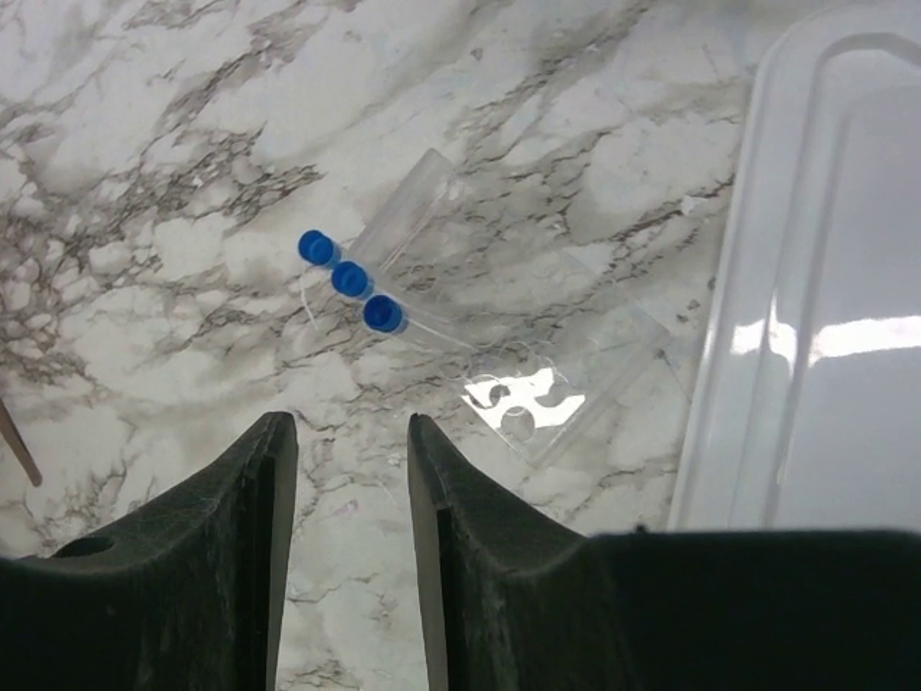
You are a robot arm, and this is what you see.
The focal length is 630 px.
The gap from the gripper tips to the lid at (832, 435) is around 20.1 centimetres.
